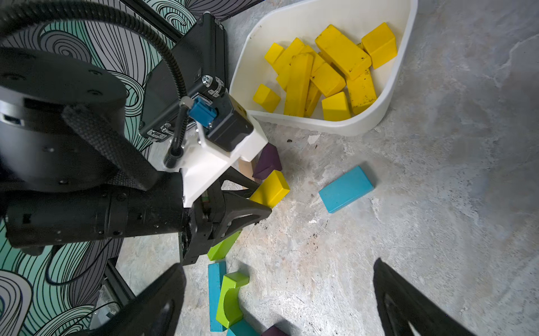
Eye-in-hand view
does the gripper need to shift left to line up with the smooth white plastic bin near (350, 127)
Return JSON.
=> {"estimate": false}
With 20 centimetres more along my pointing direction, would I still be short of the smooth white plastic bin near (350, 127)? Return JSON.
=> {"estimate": false}
